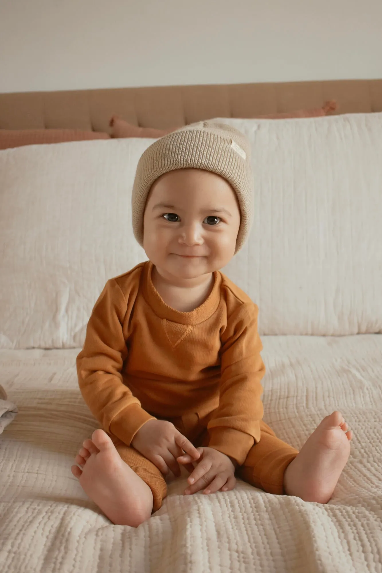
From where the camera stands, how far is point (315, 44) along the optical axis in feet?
6.68

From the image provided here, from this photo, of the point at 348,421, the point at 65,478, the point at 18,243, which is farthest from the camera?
the point at 18,243

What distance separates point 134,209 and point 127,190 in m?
0.51

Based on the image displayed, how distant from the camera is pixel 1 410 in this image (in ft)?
2.74

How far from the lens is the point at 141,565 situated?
1.85ft

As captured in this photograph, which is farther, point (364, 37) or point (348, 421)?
point (364, 37)

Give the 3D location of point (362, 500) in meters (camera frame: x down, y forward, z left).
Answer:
(0.28, 0.68, -0.22)

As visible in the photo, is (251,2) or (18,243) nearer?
(18,243)

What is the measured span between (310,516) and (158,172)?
55 centimetres

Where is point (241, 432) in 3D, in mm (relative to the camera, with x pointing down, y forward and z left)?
(233, 840, -80)

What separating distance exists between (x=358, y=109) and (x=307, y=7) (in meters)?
0.46

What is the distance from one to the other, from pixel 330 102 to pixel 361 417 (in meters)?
1.17

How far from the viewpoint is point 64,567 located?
21.4 inches

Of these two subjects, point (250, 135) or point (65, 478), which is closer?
point (65, 478)

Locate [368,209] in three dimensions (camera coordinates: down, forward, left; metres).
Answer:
(-0.21, 1.41, -0.48)

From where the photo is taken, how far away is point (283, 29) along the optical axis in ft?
6.63

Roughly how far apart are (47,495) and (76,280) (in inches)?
27.3

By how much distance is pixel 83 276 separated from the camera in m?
1.35

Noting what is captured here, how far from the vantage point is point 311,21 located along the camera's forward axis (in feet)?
6.63

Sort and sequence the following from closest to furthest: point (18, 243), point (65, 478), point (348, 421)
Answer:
1. point (65, 478)
2. point (348, 421)
3. point (18, 243)

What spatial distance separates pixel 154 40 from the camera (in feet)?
6.55

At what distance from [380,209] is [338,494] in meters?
0.89

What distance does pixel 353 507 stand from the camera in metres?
0.66
